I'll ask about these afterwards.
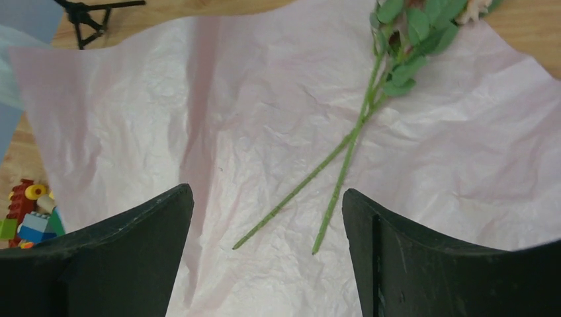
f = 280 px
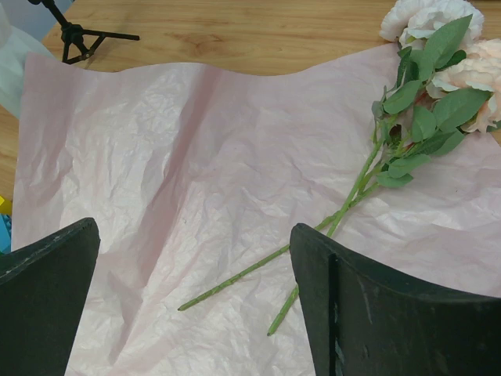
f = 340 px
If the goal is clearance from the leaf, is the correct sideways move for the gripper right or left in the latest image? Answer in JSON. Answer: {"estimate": "left"}
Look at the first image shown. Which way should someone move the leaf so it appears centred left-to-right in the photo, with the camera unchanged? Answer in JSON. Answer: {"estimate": "left"}
